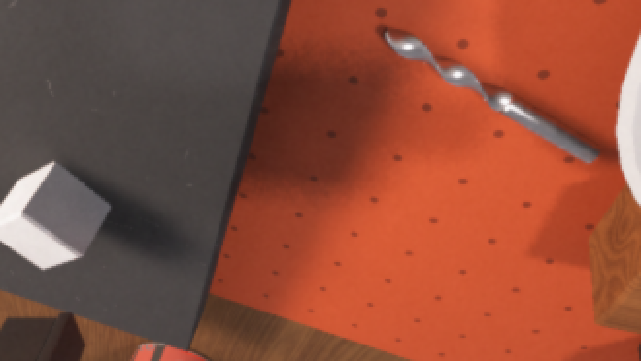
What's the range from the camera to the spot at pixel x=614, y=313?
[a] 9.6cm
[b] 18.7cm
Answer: b
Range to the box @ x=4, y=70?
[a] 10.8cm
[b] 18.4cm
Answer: b
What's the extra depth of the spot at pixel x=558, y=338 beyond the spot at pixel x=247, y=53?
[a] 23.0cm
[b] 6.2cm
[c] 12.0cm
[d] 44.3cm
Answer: c
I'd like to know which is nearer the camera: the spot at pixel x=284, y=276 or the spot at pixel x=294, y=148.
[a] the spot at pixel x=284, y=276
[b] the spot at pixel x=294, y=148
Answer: b
